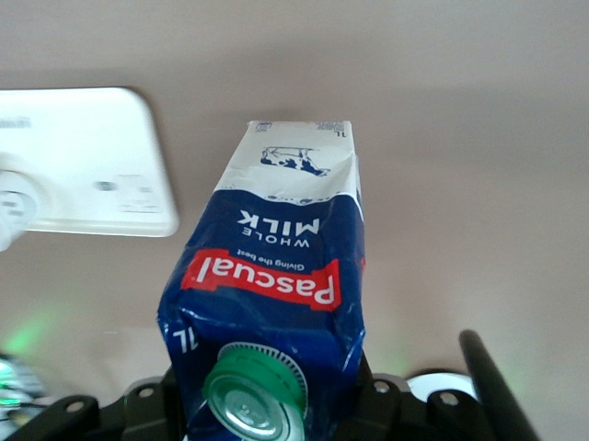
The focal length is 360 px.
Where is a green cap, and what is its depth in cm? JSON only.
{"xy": [256, 397], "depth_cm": 9.7}
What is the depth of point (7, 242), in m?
0.506
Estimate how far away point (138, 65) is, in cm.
42.7
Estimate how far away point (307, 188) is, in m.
0.167
